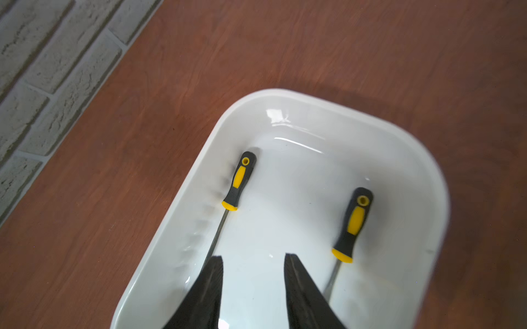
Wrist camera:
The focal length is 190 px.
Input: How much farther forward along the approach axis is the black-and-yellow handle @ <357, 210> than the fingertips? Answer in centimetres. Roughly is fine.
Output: 6 centimetres
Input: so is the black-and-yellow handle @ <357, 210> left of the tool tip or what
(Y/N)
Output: N
